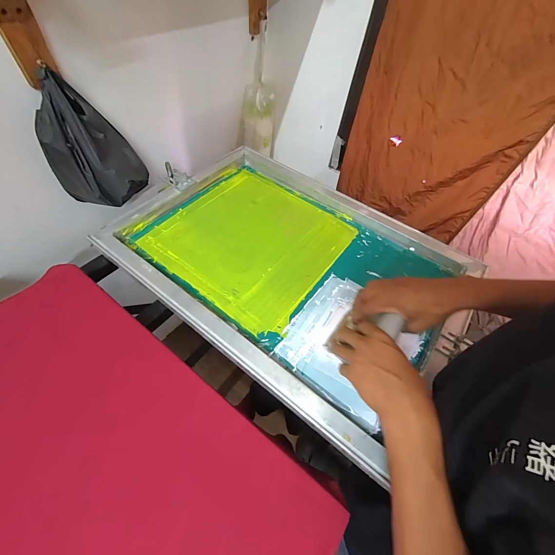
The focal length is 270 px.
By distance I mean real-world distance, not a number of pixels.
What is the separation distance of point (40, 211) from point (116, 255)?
0.333 metres

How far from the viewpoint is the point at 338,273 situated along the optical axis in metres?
0.558

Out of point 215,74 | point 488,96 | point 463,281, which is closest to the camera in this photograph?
point 463,281

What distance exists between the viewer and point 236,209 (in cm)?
64.8

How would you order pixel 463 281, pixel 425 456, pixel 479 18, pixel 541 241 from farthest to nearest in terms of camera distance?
pixel 541 241, pixel 479 18, pixel 463 281, pixel 425 456

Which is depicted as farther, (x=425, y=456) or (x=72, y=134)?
(x=72, y=134)

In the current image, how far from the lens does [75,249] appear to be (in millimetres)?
727

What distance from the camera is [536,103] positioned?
50.2cm

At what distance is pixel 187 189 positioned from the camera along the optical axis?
64.2 cm

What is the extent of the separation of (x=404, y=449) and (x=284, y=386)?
0.176 meters

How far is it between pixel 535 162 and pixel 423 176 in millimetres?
204

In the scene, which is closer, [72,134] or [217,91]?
[72,134]

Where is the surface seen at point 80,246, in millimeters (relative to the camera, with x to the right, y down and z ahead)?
(-527, -83, 735)

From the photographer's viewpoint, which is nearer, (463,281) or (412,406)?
(412,406)

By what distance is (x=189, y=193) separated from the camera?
0.648 metres

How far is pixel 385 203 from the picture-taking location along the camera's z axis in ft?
2.569

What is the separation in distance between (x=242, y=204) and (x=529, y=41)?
58.5cm

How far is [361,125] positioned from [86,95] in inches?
24.49

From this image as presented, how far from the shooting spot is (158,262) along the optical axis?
54.2cm

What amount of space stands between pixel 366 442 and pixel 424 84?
67.7cm

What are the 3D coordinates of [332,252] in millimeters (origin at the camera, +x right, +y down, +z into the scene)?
(119, -54, 591)

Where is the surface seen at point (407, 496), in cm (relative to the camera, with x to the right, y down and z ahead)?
(11.4, 19.2, 24.1)

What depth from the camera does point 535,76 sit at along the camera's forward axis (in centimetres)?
48.8
